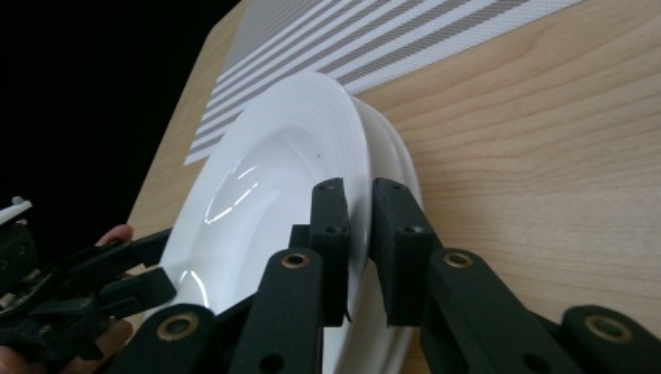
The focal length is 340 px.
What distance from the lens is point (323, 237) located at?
0.246ft

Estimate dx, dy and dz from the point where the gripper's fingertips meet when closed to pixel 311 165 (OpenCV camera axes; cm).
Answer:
(-1.9, -1.8, 7.2)

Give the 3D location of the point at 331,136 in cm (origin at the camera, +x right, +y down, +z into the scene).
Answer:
(0.1, -2.3, 15.5)

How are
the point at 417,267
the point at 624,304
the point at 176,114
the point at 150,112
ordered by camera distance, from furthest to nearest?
the point at 150,112, the point at 176,114, the point at 624,304, the point at 417,267

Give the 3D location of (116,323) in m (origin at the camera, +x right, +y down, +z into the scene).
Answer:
(-0.164, 0.105, 0.259)

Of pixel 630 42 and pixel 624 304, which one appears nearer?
pixel 624 304

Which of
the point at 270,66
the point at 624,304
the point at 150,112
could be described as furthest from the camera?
the point at 150,112

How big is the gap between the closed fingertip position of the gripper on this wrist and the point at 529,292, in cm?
7.2

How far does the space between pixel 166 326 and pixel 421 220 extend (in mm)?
55

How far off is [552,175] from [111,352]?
306mm

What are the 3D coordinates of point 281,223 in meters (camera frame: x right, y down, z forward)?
(-0.028, 0.022, 0.199)

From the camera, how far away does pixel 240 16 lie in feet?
1.87

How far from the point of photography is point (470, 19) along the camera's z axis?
0.20 meters

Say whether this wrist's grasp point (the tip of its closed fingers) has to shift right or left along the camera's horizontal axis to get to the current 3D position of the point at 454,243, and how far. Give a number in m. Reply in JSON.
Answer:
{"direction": "right", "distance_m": 0.046}

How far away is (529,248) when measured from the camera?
0.421 feet

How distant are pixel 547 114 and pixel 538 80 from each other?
0.02 m

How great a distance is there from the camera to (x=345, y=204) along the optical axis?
0.290 feet

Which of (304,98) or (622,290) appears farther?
(304,98)

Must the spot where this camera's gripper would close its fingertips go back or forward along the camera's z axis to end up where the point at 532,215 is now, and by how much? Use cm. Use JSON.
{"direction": "forward", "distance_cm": 2.0}

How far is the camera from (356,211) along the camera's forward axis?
0.324 feet

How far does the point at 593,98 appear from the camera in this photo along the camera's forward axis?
5.23 inches

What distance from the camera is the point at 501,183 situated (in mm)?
146

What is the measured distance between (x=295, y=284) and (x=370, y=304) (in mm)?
38

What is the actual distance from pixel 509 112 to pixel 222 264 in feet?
0.62

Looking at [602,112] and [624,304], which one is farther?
[602,112]

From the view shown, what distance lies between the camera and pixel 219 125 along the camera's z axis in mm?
429

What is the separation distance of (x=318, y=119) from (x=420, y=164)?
5.9cm
